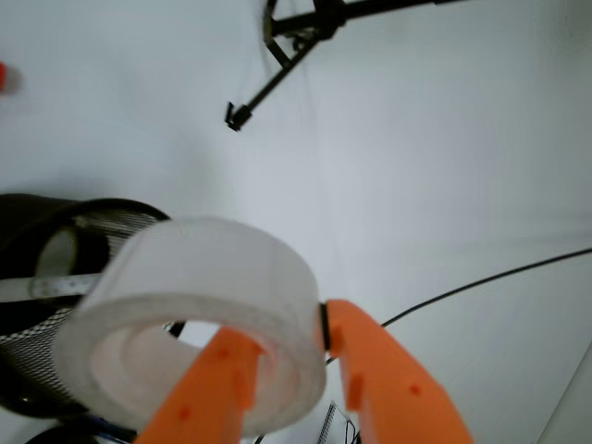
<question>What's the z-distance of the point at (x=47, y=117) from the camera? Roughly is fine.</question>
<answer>Looks like 8 inches.</answer>
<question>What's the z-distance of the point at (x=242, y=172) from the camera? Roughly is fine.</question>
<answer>Looks like 14 inches.</answer>
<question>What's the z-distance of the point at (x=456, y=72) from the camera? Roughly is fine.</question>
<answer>Looks like 15 inches.</answer>
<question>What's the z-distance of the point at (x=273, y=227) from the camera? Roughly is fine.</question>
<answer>Looks like 16 inches.</answer>
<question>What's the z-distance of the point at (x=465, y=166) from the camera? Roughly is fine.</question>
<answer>Looks like 17 inches.</answer>
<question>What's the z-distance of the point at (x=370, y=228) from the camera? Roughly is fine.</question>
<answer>Looks like 21 inches.</answer>
